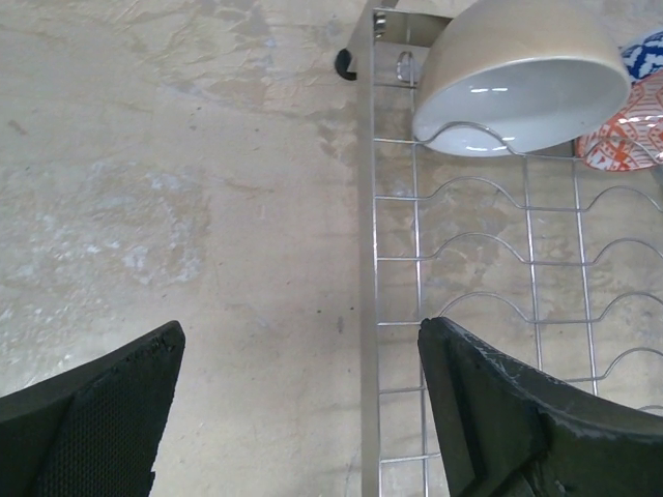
**which one closer to camera, pixel 248,25 or pixel 171,307?**
pixel 171,307

**Estimate how far pixel 329,451 lies from pixel 226,188 in the physical scene. Measure in inches. Digits only.**
7.3

**Distance, pixel 185,25 to pixel 248,25? Measure in inches. Digits only.**
1.7

